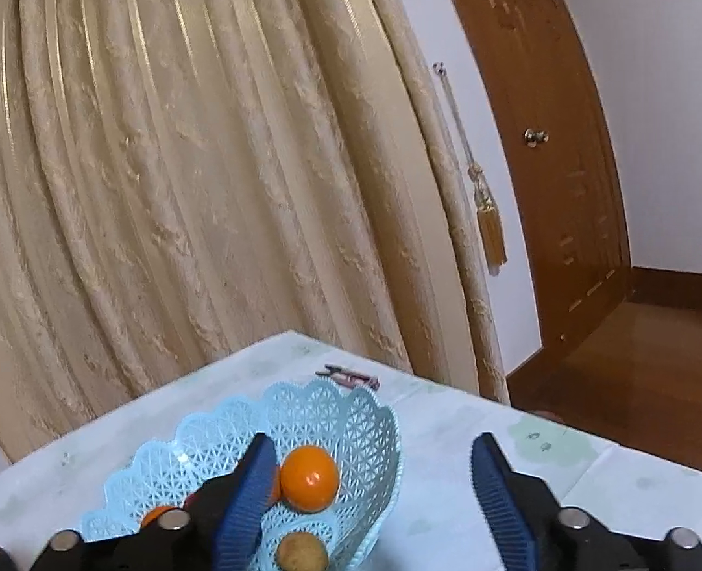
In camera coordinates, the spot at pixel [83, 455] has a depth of 39.7 cm.
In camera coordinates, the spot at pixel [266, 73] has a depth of 76.9 cm.
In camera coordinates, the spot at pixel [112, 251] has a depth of 69.1 cm.
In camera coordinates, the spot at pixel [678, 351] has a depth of 130.7 cm.
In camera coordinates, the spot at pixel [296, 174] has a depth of 81.6 cm.
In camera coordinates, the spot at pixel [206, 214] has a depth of 78.0 cm.
